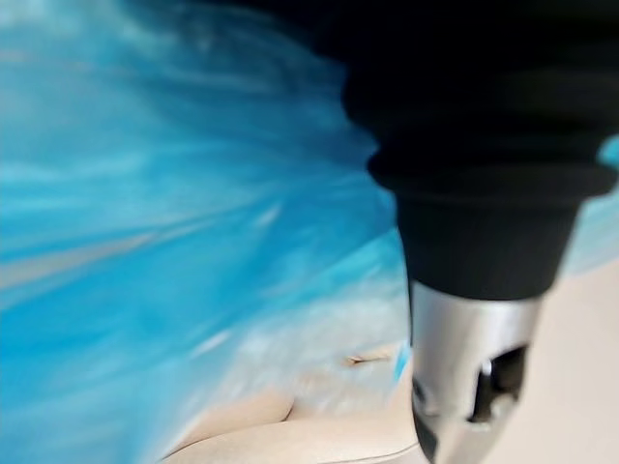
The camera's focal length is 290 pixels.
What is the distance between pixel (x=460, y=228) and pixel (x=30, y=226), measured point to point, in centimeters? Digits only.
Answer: 25.4
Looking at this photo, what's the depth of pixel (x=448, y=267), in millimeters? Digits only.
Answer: 137
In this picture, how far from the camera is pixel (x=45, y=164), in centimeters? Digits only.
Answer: 18.2
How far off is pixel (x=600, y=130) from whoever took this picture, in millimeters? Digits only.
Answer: 114
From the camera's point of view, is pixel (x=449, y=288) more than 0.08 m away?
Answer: yes
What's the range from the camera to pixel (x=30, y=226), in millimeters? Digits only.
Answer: 188
